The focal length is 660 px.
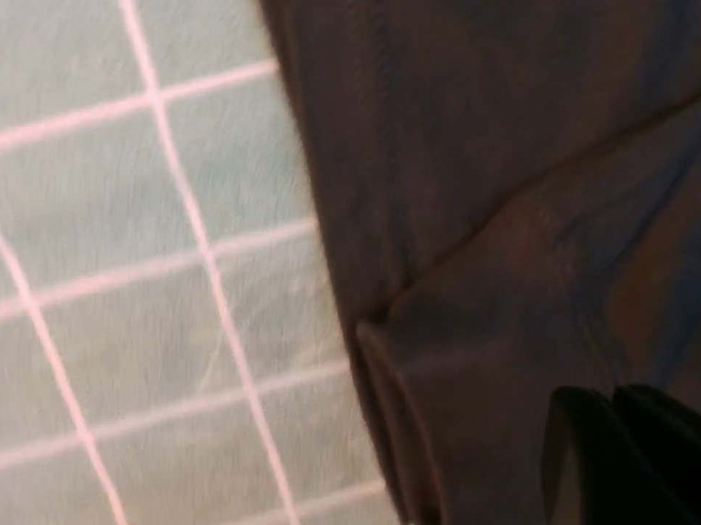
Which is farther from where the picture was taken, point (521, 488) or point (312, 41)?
point (521, 488)

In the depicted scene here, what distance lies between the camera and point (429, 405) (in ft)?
0.604

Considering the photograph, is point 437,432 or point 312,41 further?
point 437,432

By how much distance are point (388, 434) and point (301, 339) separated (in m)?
0.038

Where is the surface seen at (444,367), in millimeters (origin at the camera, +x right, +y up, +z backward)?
(26, -29, -181)

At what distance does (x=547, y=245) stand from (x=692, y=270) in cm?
4.1

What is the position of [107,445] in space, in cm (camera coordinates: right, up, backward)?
(-6.8, -5.2, -18.6)

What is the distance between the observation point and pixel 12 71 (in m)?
0.156

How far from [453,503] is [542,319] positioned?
62mm

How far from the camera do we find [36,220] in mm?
167

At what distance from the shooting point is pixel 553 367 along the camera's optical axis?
0.601 feet

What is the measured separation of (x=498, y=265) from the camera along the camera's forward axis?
0.174m

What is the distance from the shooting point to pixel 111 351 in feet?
0.585

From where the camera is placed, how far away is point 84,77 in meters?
0.158

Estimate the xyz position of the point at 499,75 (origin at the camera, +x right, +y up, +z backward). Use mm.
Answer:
(36, 45, -159)

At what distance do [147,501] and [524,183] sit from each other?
13.9 cm

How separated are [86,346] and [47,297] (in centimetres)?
1.6

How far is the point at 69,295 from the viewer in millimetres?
173

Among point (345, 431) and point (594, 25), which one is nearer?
point (594, 25)

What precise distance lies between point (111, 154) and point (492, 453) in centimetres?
13.2

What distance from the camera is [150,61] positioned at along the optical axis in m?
0.157
